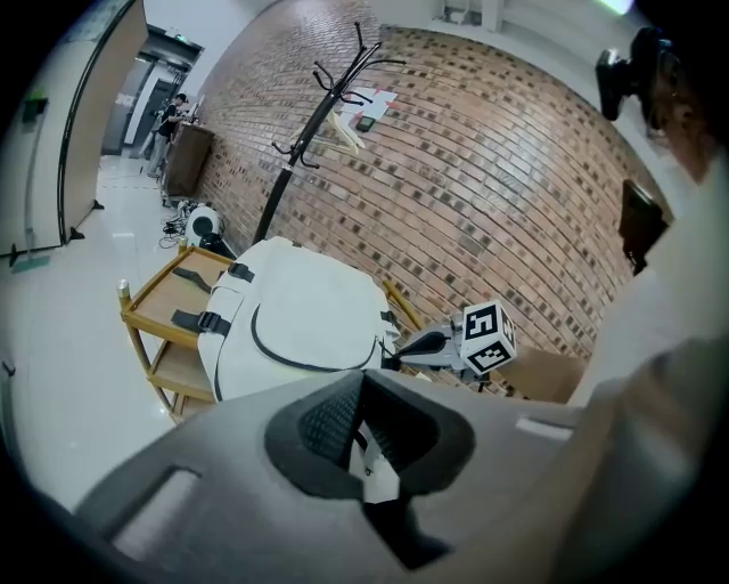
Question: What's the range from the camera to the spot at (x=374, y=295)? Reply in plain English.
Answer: I'd estimate 18.1 inches.

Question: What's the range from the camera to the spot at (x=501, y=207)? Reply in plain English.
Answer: I'd estimate 24.3 inches.

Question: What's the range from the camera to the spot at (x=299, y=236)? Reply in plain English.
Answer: I'd estimate 41.0 inches.

